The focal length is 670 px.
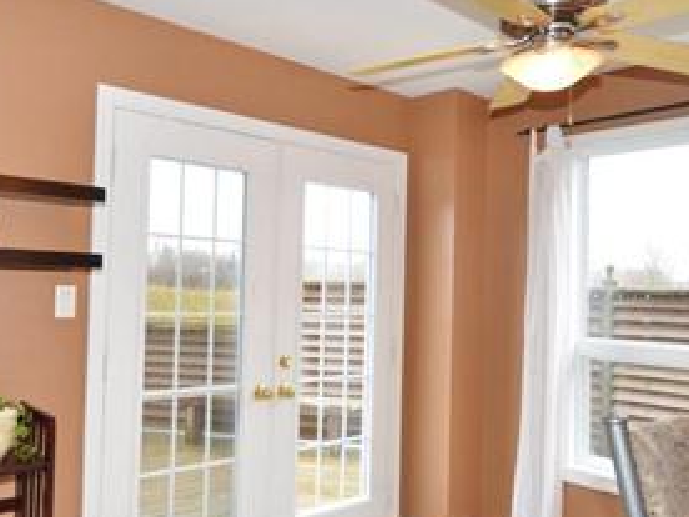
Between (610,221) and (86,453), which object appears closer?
(86,453)

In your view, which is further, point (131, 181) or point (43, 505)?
point (131, 181)

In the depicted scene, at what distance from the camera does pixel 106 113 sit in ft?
8.68

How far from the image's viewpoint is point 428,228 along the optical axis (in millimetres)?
3889

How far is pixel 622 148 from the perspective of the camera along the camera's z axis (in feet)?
11.5

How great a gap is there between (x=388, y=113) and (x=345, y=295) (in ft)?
3.62

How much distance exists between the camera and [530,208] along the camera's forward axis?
366 cm

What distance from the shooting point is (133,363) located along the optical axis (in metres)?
2.72

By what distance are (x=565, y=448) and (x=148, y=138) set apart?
101 inches

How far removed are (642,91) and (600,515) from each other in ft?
6.93

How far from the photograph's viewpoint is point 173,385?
9.45 feet

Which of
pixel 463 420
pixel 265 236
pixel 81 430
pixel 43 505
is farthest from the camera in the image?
pixel 463 420

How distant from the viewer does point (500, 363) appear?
3.91 meters

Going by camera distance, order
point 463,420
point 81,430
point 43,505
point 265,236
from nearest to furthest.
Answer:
point 43,505, point 81,430, point 265,236, point 463,420

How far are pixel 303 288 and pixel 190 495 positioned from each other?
1.12m

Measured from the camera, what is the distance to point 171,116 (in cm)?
284

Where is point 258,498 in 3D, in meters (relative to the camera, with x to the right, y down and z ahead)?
(-0.43, 1.15, 3.20)

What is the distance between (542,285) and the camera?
360 cm

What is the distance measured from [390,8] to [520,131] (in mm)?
1370

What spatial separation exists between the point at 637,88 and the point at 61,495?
3245 mm

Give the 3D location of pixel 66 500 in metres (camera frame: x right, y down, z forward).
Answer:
(-1.10, 0.95, 2.54)

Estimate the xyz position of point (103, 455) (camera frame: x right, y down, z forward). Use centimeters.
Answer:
(-98, 80, 262)
